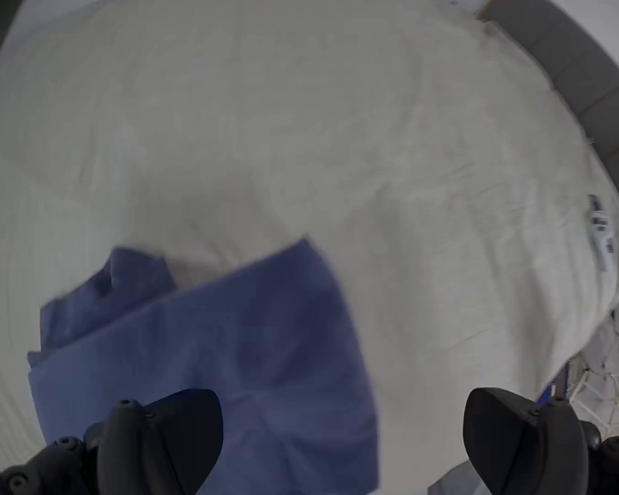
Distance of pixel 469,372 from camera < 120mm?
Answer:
No
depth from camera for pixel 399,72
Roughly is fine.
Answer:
291mm
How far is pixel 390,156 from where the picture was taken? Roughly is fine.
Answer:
237mm
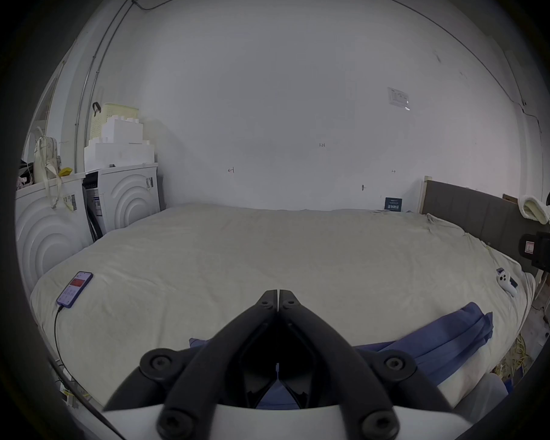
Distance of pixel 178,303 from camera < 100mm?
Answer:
No
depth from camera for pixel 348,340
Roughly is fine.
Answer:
253mm
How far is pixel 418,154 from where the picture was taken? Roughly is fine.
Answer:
1035mm
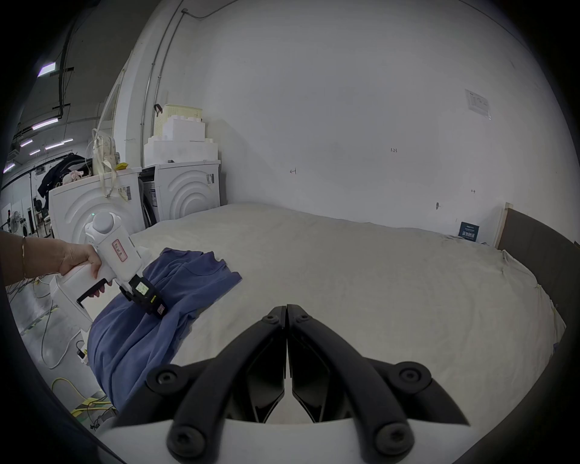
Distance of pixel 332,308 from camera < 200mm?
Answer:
No
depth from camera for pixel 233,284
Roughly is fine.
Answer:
394mm
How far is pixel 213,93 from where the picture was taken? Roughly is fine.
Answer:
1161mm
